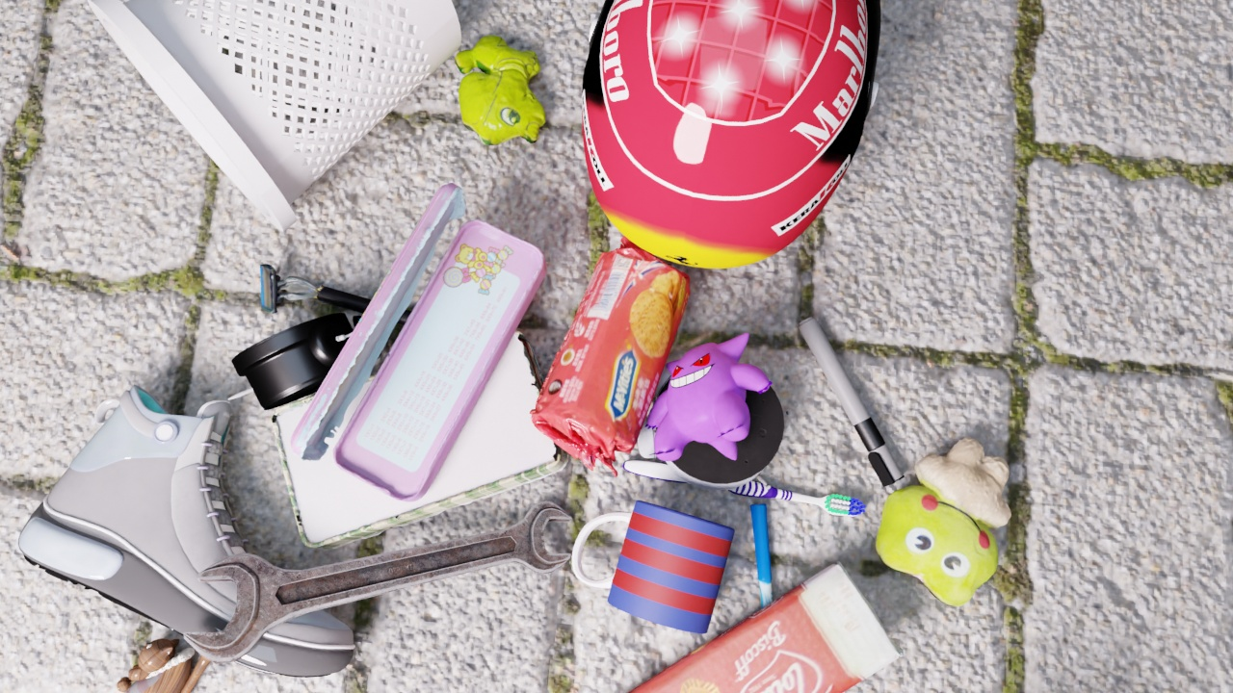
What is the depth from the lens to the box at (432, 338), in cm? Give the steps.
Edge pixels: (460, 187), (301, 459)
Real size parallel to the image plane ≈ 22.0 cm
Apparent size = sqrt((460 - 301)^2 + (459 - 187)^2) = 315 px
Focal length ≈ 880 px
Depth = focal length * real size / apparent size = 880 * 22.0 / 315 = 61.5 cm
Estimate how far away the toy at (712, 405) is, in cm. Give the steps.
Edge pixels: (747, 333), (643, 456)
Real size parallel to the image plane ≈ 11.4 cm
Apparent size = sqrt((747 - 643)^2 + (456 - 333)^2) = 161 px
Depth = focal length * real size / apparent size = 880 * 11.4 / 161 = 62.3 cm
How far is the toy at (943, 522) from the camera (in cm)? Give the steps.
Edge pixels: (979, 443), (895, 570)
Real size parallel to the image plane ≈ 11.3 cm
Apparent size = sqrt((979 - 895)^2 + (570 - 443)^2) = 152 px
Depth = focal length * real size / apparent size = 880 * 11.3 / 152 = 65.4 cm
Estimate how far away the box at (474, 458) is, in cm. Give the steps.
Edge pixels: (284, 473), (538, 397)
Real size parallel to the image plane ≈ 20.3 cm
Apparent size = sqrt((538 - 284)^2 + (473 - 397)^2) = 265 px
Depth = focal length * real size / apparent size = 880 * 20.3 / 265 = 67.4 cm
